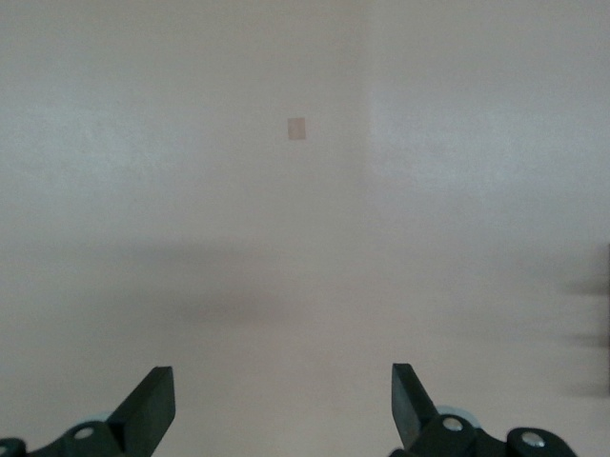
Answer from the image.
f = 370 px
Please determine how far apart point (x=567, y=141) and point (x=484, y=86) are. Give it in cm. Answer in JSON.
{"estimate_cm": 13.7}
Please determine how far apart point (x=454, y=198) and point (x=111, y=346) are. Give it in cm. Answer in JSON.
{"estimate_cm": 54.7}
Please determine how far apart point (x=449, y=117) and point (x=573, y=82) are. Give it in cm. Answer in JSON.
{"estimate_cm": 16.9}
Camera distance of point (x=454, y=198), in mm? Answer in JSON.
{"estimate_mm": 513}
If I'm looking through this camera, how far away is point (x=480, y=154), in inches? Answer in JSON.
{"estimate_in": 19.9}
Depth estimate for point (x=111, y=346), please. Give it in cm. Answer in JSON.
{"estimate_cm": 55.3}
